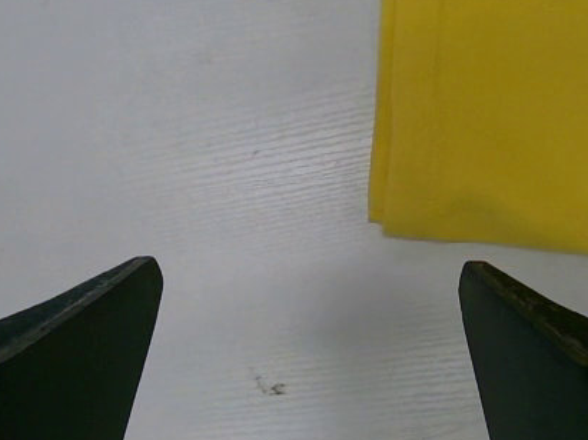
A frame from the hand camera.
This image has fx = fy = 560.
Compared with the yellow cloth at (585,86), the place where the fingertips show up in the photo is lower.
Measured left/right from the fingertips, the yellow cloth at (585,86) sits 13.6 centimeters right.
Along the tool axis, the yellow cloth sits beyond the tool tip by 14.7 centimeters.
